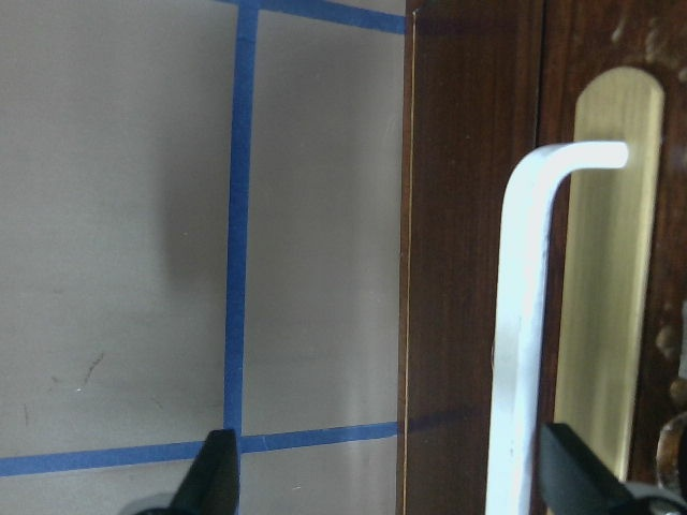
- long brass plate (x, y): (x=612, y=268)
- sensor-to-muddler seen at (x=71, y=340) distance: no muddler in this image
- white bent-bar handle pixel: (x=521, y=321)
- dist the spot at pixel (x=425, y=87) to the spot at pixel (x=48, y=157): 0.19 m
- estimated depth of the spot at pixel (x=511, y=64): 0.19 m
